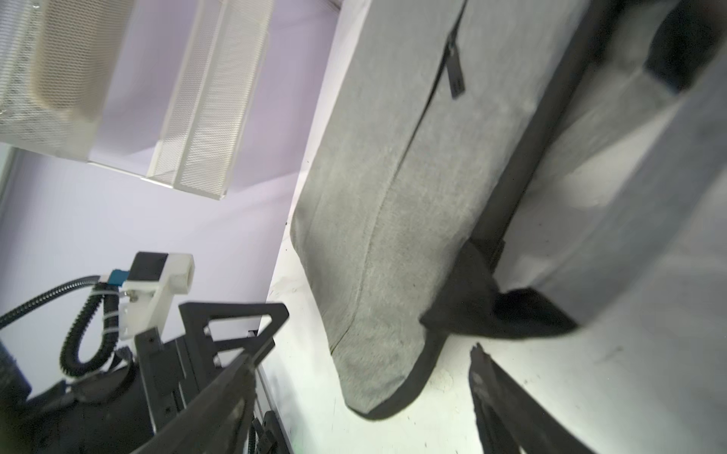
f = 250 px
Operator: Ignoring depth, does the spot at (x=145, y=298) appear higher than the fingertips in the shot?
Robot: Yes.
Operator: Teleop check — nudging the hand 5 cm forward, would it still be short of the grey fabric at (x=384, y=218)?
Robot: Yes.
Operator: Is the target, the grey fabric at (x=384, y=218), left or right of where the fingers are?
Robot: Right.
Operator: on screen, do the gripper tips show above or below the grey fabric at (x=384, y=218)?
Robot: Below.
